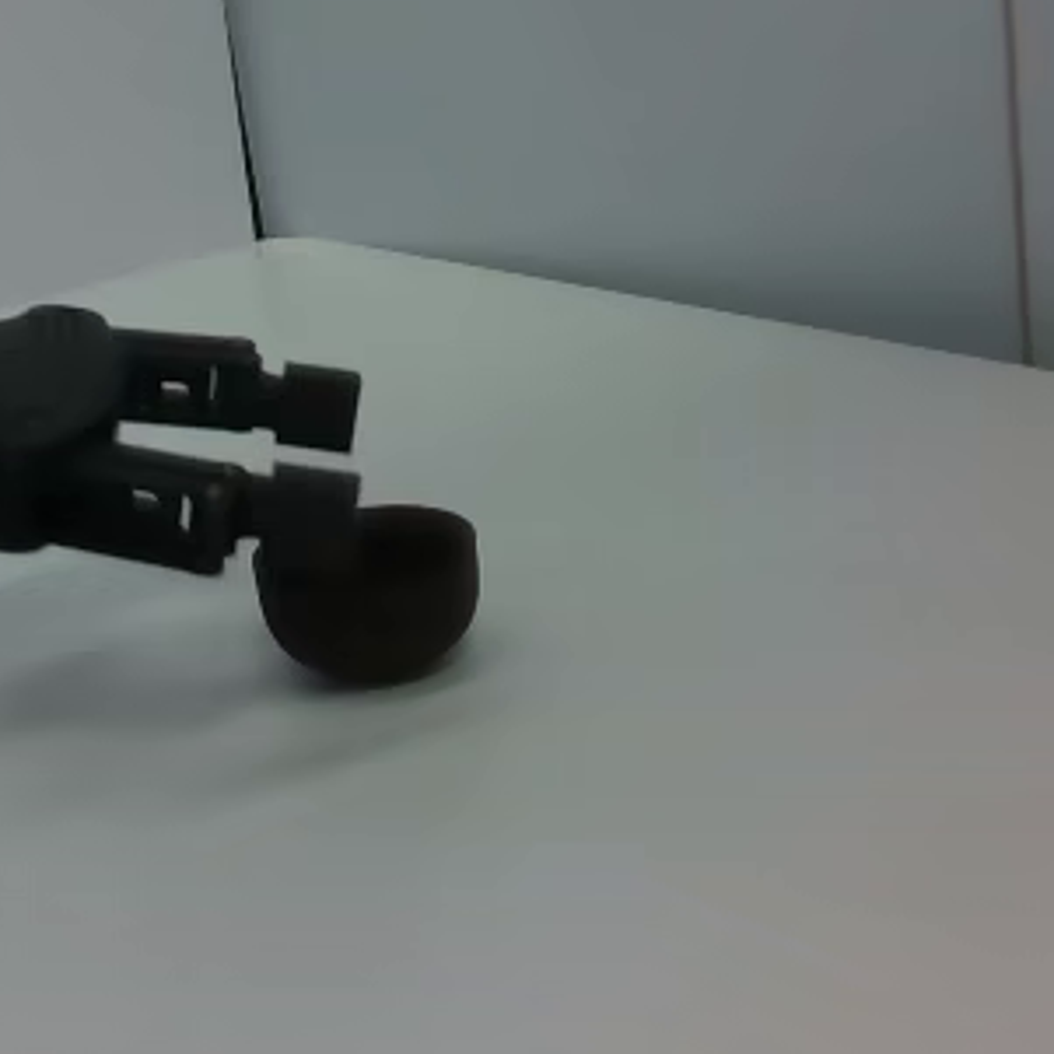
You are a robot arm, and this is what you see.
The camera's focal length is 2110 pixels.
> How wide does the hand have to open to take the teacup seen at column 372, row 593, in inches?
1.9in
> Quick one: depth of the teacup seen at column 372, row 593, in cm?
46.4cm
